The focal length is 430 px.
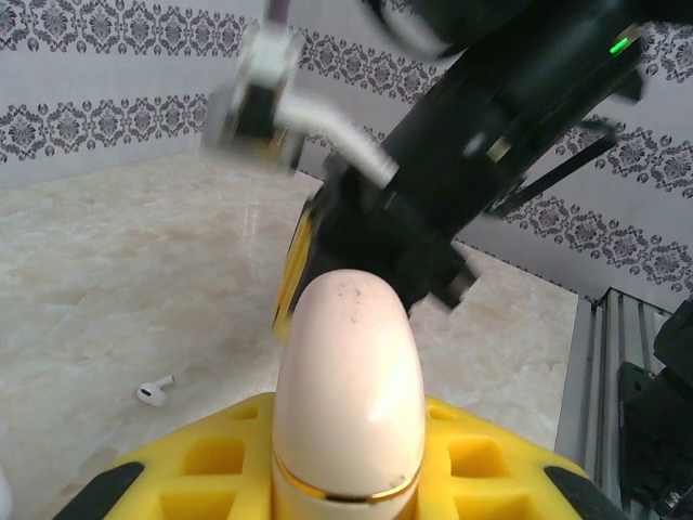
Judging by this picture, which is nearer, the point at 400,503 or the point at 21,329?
the point at 400,503

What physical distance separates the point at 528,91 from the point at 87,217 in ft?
1.78

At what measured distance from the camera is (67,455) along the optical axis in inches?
11.34

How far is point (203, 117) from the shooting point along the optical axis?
78.6 cm

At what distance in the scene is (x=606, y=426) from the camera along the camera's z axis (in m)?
0.42

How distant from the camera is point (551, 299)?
614 millimetres

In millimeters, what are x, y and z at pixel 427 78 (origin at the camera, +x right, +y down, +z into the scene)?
(149, -313, 719)

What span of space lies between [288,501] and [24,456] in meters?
0.32

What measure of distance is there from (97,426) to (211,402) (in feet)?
0.27

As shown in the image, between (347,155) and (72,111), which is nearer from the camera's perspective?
(347,155)

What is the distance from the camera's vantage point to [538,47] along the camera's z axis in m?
0.16

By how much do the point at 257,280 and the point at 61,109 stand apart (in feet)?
1.21

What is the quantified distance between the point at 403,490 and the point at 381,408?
0.01m

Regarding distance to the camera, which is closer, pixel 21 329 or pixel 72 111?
pixel 21 329

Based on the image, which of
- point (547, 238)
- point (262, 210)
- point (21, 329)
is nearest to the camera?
point (21, 329)

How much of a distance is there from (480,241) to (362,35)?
42.2cm

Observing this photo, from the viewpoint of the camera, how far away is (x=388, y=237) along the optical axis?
17.0 centimetres

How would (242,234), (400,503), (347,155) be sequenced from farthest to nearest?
(242,234)
(347,155)
(400,503)

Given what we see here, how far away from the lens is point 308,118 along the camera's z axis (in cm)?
16.0

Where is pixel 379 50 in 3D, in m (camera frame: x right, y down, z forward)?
(0.071, -0.374, 0.744)

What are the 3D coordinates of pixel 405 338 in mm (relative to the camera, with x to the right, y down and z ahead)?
(11, 12, 70)

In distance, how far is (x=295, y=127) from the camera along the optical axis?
162 mm

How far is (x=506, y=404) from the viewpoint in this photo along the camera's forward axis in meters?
0.42
